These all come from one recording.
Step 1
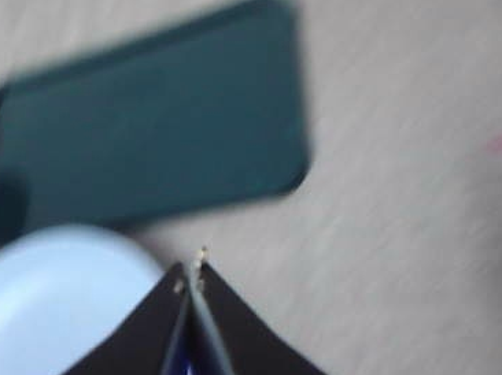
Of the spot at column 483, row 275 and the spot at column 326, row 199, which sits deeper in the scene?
the spot at column 326, row 199
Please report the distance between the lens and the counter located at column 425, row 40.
0.357 m
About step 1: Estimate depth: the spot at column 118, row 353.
0.090 m
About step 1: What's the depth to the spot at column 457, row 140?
0.323 m
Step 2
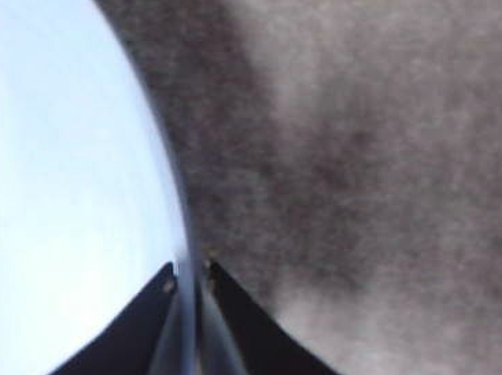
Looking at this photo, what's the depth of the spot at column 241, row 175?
0.138 m
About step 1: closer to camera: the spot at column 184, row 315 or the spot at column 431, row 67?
the spot at column 184, row 315
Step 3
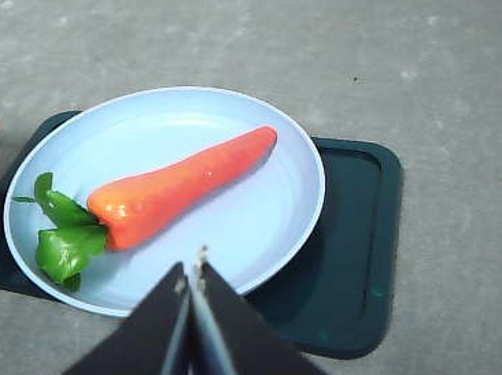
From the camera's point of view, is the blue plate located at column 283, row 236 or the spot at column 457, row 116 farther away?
the spot at column 457, row 116
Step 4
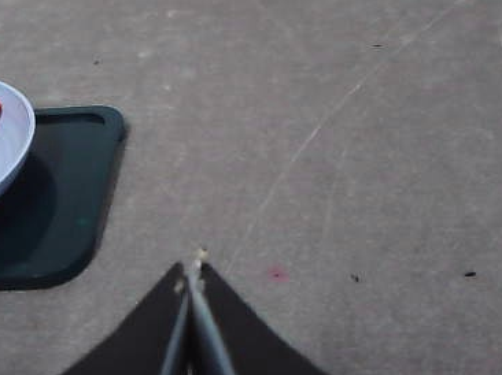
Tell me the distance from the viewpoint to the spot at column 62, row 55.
0.504 m
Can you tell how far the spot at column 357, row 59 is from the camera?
0.474 m
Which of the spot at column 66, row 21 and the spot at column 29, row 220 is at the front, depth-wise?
the spot at column 29, row 220
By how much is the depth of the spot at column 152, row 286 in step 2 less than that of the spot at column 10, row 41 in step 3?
0.453 m
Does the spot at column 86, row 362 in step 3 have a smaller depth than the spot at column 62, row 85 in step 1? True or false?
true
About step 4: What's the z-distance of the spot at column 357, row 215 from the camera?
0.338 m
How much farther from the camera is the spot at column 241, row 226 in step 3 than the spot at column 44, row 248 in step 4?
0.066 m
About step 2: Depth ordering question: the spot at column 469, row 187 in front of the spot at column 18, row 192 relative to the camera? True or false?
true
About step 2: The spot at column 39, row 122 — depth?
0.149 m
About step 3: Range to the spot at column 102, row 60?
0.537 m
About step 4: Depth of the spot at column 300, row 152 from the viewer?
0.384 m
